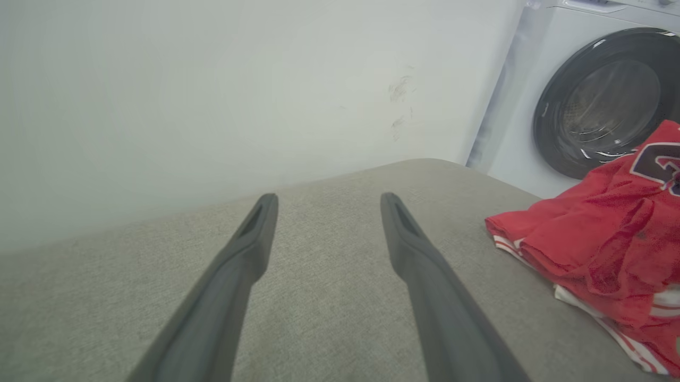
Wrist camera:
Say which is more distant from the camera: point 287,312 or the pale wall @ 212,95. pale wall @ 212,95
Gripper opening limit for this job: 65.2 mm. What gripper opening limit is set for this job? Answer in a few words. 65.2 mm
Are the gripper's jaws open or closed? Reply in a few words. They are open.
Tell me the distance from the viewpoint to the garment @ 595,250. Use mm. Digits only. 225
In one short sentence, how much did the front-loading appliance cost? The photo can't tell me what it cost.
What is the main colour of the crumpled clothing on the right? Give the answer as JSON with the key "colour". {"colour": "red"}
